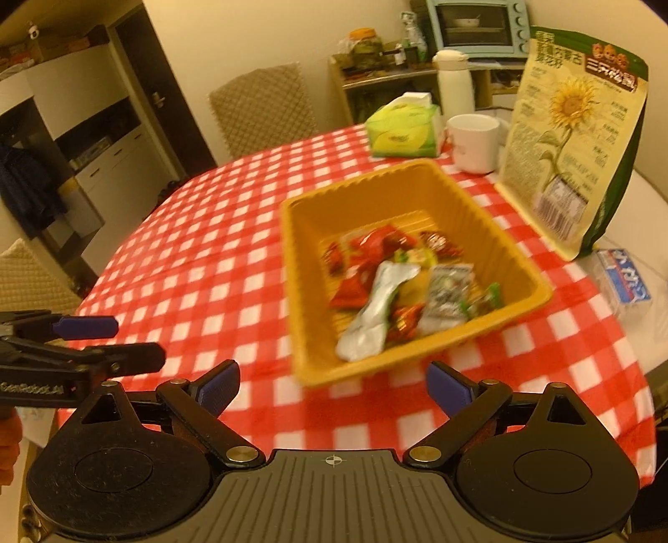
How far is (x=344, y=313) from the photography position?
1.098ft

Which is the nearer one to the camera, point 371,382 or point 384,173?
point 371,382

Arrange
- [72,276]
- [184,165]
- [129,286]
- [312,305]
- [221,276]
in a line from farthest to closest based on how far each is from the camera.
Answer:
1. [184,165]
2. [72,276]
3. [129,286]
4. [221,276]
5. [312,305]

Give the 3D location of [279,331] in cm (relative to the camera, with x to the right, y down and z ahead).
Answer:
(-6.1, 4.7, 34.5)

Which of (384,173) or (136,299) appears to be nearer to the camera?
(384,173)

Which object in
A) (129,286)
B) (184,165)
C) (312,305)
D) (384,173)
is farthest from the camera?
(184,165)

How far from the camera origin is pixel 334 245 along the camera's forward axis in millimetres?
387

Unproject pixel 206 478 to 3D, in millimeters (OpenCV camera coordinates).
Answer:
(-24, 35, 47)

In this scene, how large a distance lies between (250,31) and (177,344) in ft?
4.727

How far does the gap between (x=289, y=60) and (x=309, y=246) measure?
128.1 centimetres

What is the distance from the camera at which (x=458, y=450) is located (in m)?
0.058

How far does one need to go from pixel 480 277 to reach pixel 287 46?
1.418m

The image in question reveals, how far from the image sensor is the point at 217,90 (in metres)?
1.092

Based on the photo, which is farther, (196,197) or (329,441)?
(196,197)

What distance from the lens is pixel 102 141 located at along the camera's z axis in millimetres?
2108

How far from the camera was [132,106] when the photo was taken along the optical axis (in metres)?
2.332

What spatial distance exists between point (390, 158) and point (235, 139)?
98.0cm

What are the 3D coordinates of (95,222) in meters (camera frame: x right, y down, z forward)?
(-1.887, -0.531, 1.909)

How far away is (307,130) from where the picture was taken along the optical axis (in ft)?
4.118

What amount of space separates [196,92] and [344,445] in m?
1.649

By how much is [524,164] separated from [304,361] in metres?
0.371

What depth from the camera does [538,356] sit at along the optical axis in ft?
0.779

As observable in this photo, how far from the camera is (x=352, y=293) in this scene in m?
0.322
